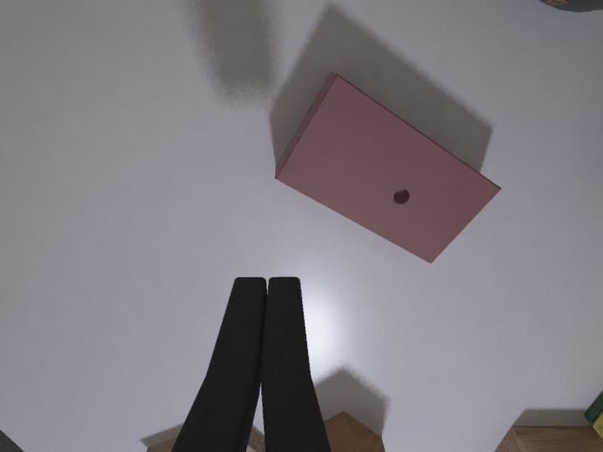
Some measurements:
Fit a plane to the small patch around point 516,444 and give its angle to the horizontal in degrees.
90

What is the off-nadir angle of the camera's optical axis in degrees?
28

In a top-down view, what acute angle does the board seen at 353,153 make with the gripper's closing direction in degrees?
31

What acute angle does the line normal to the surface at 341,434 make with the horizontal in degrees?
0

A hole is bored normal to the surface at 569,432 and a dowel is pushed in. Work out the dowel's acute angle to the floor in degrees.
0

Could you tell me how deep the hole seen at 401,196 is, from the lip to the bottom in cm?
0.3

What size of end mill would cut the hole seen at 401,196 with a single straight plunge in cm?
0.6

